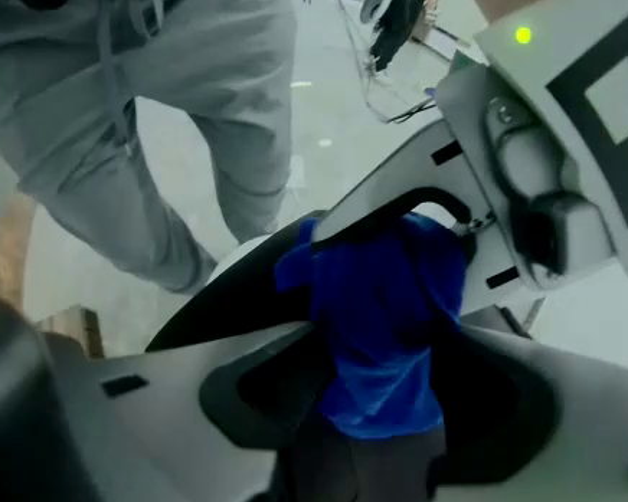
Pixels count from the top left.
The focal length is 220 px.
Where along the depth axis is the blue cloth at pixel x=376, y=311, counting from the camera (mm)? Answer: 98 millimeters
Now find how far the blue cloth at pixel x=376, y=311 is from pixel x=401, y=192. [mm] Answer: 63 millimeters
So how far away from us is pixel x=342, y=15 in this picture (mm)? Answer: 2082 millimeters
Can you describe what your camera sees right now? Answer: A piece of fabric is hanging between the dark jaws of my gripper, in front of pale mechanical parts. Behind it, a person in loose drawstring trousers is standing on a light floor. Some cables and a dark hand-like shape are near the top of the view.
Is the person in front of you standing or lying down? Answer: Standing
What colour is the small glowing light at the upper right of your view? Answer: Yellow-green
